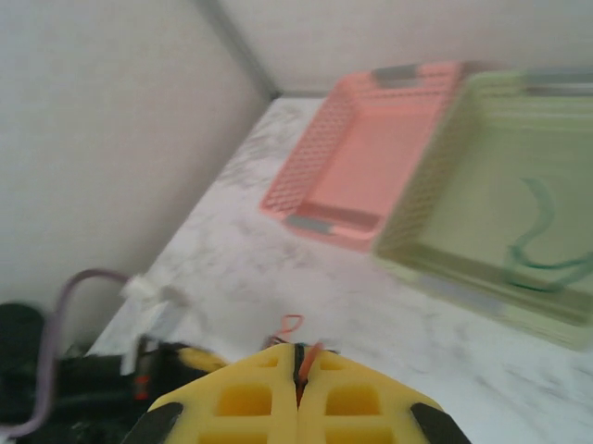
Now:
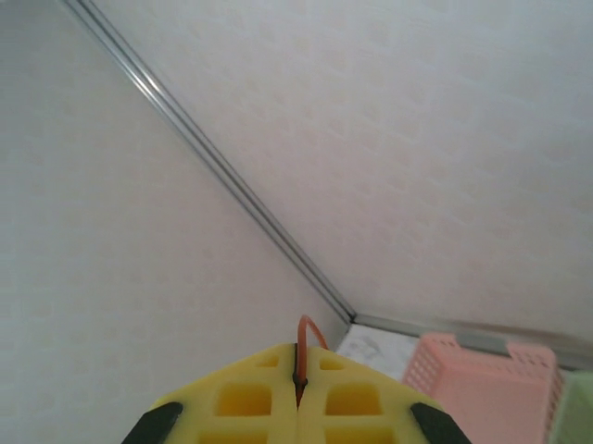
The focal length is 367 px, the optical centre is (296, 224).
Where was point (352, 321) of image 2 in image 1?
[274, 97]
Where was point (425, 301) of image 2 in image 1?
[347, 49]
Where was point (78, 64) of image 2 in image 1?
out of view
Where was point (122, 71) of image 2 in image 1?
out of view
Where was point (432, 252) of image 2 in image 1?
out of view
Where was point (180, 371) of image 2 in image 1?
[84, 121]
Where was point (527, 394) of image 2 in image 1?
[428, 120]
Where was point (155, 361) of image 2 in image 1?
[50, 104]
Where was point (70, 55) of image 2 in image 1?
out of view
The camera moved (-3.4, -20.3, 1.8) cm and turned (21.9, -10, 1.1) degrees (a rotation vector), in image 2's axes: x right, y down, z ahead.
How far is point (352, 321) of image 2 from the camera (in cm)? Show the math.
In image 1: (274, 97)
Lens distortion: small
With the camera's turn undone = (274, 97) rotated by (-21.9, 10, -1.1) degrees = (337, 242)
Shift in y = 242 − 321 = -79 px
Pixels from centre = 242 − 224 = 18 px
Depth = (focal length × move down − pixels from centre × move ahead) ÷ shift = (367 × (-20.3) − 18 × 1.8) ÷ (-79) = (-7450.1 − 32.4) ÷ (-79) = -7482.5 ÷ (-79) = 94.7 cm
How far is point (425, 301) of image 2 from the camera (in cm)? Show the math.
In image 1: (347, 49)
Lens distortion: small
With the camera's turn undone = (347, 49) rotated by (-21.9, 10, -1.1) degrees = (405, 196)
Shift in y = 196 − 301 = -105 px
Pixels from centre = 196 − 224 = -28 px
Depth = (focal length × move down − pixels from centre × move ahead) ÷ shift = (367 × (-20.3) − (-28) × 1.8) ÷ (-105) = (-7450.1 − (-50.4)) ÷ (-105) = -7399.7 ÷ (-105) = 70.5 cm
